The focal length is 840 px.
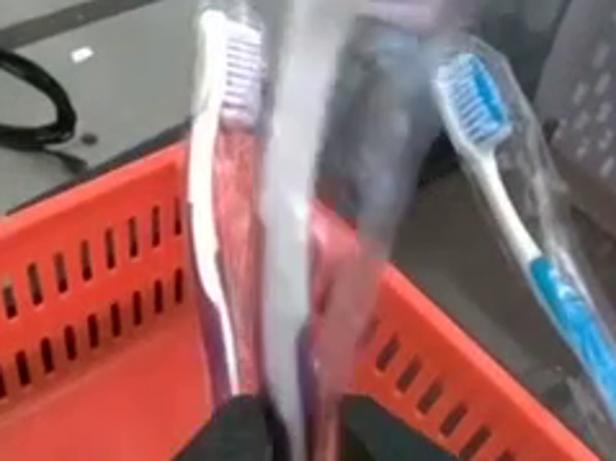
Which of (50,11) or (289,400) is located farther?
(50,11)

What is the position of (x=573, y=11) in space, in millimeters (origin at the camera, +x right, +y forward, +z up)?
(85, 287, 71)

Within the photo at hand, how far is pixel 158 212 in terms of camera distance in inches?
7.99

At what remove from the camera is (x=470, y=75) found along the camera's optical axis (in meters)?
0.248

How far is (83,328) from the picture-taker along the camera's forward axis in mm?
207

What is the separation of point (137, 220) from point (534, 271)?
11.0 centimetres

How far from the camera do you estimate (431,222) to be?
28.8 cm

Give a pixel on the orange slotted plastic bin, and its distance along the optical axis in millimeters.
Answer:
[55, 333], 201 millimeters

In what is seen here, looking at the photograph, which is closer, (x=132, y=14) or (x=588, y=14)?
(x=588, y=14)

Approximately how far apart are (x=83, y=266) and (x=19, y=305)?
0.059ft

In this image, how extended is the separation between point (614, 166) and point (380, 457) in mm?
244

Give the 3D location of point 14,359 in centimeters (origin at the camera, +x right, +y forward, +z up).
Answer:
(-7.2, 19.5, -3.1)

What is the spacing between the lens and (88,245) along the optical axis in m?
0.192

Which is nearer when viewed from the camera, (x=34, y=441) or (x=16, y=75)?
(x=34, y=441)

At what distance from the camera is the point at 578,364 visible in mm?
225

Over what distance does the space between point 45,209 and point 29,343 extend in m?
0.038

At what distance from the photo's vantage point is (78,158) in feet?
4.738

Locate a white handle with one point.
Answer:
(287,233)

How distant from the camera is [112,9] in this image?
1.760 metres
